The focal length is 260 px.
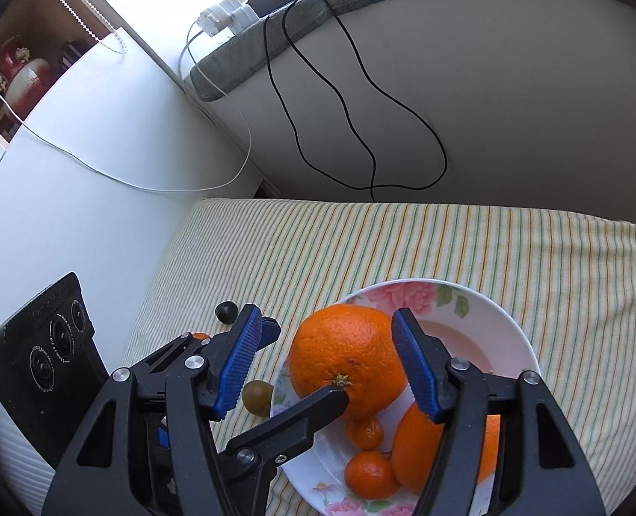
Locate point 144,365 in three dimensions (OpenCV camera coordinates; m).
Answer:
(-0.112, 0.071, 0.133)

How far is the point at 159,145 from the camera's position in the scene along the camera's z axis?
38.9 cm

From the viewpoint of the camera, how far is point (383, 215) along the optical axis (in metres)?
0.233

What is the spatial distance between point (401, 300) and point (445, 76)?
0.842 ft

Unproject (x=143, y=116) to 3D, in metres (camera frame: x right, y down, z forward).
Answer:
(-0.320, -0.250, 0.347)

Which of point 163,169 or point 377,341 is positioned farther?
point 163,169

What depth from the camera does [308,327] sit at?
141 millimetres

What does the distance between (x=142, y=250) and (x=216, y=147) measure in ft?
0.850

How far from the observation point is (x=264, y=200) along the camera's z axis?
0.345 meters

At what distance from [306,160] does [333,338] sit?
0.388 meters

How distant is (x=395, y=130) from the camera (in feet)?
1.071

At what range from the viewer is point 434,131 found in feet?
1.004

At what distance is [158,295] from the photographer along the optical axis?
1.245 ft

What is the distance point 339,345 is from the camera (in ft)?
0.415

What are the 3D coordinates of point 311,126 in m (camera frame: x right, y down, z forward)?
(-0.011, -0.199, 0.365)

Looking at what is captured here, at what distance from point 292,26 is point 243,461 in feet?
1.231

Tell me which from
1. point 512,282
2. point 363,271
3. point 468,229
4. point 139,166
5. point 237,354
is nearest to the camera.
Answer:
point 237,354

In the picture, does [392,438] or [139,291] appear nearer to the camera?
[392,438]

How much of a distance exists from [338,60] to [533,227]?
27.2cm

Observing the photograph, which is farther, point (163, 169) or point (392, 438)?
point (163, 169)

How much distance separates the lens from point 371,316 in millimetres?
137

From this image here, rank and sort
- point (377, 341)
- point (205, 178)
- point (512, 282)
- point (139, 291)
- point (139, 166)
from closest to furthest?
point (377, 341) → point (512, 282) → point (139, 166) → point (139, 291) → point (205, 178)

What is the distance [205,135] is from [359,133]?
32.0 cm
